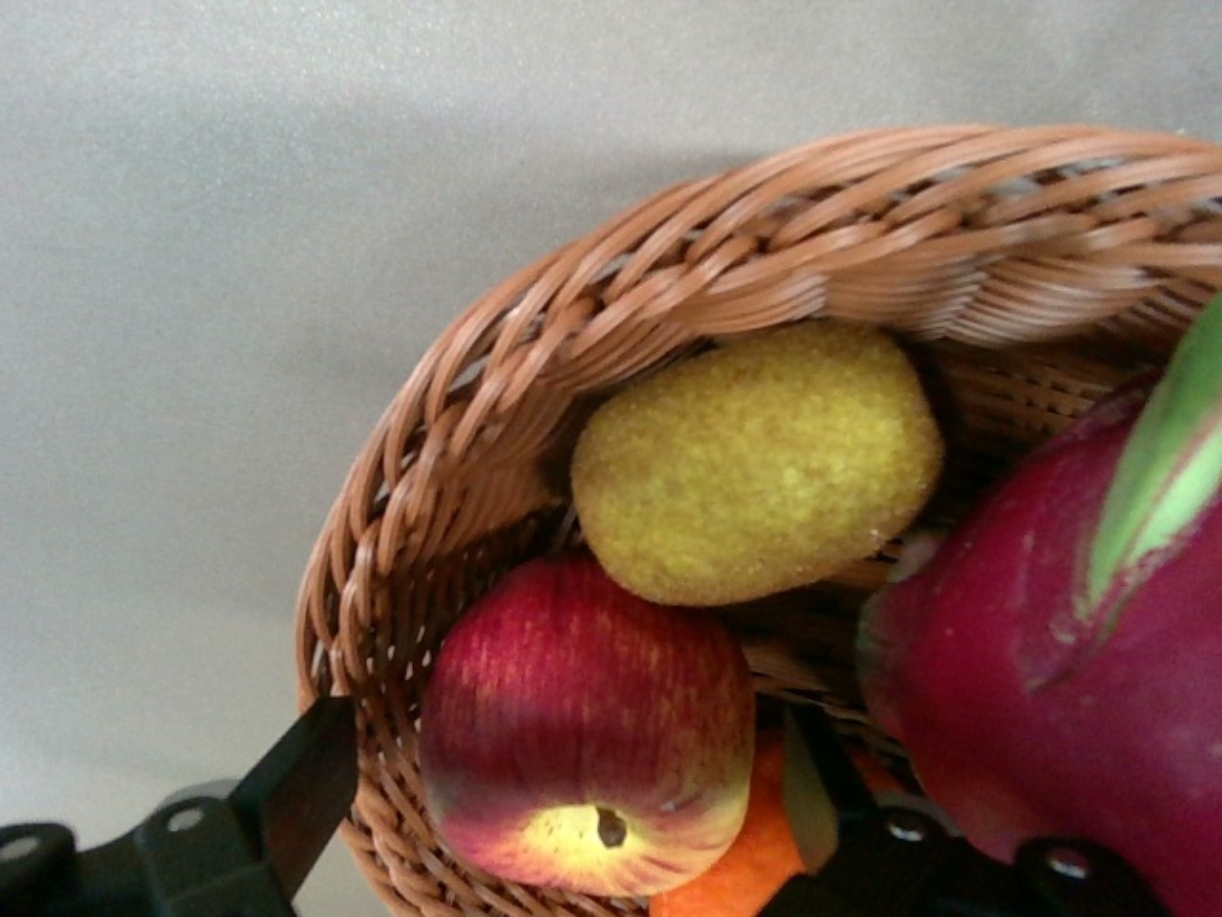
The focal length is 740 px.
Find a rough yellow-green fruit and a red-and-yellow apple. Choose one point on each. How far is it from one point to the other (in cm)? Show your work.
Rough yellow-green fruit: at (755, 459), depth ≈ 11.8 cm
Red-and-yellow apple: at (585, 719), depth ≈ 13.5 cm
Difference across the image ≈ 5.5 cm
Depth difference = 13.5 - 11.8 = 1.7 cm
Total distance = √(difference across the image² + depth difference²) = √(5.5² + 1.7²) = 5.8 cm
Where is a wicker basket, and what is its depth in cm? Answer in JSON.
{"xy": [499, 381], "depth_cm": 11.8}
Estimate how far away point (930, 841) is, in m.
0.102
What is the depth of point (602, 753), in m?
0.134
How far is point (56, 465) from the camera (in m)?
0.222
